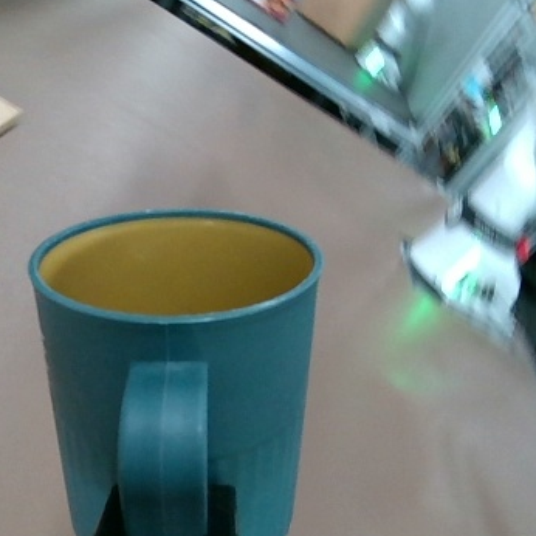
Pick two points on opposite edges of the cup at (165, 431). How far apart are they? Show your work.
Actual size ≈ 6.5 cm
Opposite edges: (58, 431), (301, 431)
Size in the image = 301 − 58 = 243 px
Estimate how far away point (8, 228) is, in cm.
57.6
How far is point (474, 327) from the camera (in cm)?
100.6
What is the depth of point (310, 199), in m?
1.07
